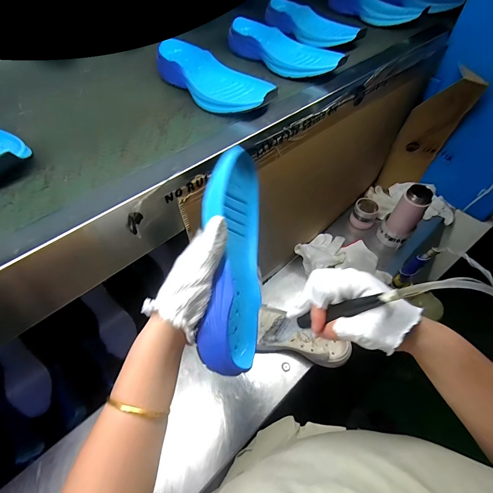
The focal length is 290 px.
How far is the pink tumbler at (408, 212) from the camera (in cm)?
74.3
